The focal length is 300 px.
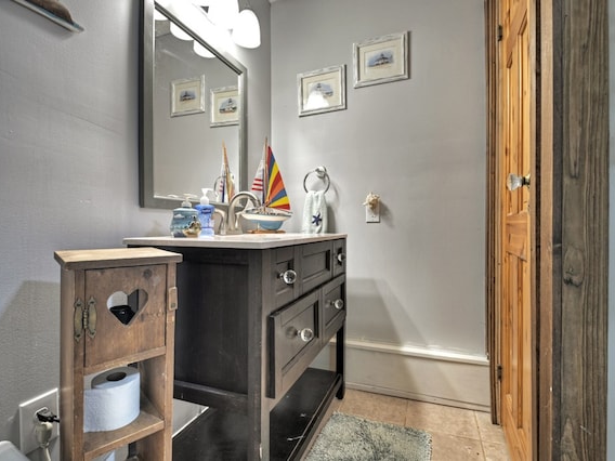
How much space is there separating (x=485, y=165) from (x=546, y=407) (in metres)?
1.22

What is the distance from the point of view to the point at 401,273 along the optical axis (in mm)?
1672

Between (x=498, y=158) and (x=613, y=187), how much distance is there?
929 millimetres

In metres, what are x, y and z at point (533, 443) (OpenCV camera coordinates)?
(0.51, 0.48, 0.65)

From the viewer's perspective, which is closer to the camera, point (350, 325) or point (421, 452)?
point (421, 452)

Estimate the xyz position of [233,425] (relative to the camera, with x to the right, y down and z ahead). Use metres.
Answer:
(-0.29, 0.79, 1.21)

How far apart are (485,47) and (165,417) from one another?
2.02 meters

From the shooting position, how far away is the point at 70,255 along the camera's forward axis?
697 mm

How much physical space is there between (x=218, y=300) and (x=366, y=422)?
102 cm

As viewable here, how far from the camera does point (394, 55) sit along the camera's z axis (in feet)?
5.44

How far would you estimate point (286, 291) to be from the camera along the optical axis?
3.15 feet

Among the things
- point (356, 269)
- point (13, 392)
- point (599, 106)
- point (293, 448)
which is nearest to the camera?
point (599, 106)

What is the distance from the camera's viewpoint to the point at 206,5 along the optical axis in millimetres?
1377

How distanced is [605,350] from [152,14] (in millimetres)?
1622

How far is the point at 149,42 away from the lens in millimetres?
1107

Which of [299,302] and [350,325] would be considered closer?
[299,302]

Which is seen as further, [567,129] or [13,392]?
[13,392]

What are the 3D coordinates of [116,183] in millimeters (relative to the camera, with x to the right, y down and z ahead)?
(-631, -157, 1018)

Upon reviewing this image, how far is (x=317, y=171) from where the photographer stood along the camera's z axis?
1833 mm

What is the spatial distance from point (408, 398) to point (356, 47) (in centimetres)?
204

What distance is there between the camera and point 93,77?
945mm

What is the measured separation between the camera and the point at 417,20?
1608mm

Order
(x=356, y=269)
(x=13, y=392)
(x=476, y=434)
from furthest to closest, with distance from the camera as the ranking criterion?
1. (x=356, y=269)
2. (x=476, y=434)
3. (x=13, y=392)
